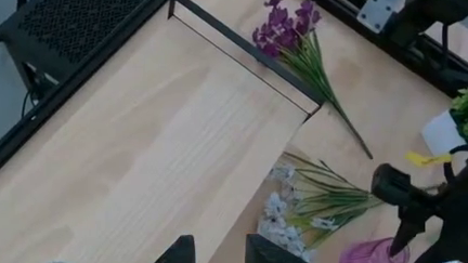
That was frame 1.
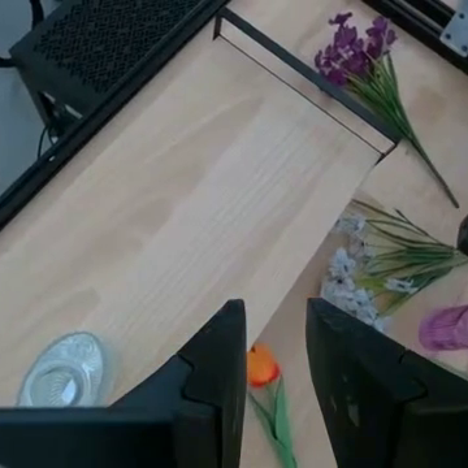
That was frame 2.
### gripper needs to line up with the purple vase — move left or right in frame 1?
right

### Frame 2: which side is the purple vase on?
right

